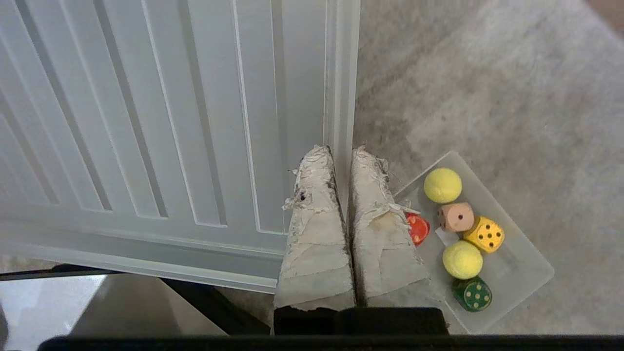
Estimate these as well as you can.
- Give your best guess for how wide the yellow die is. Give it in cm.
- 5.3 centimeters
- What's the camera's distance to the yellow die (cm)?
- 54.5 centimeters
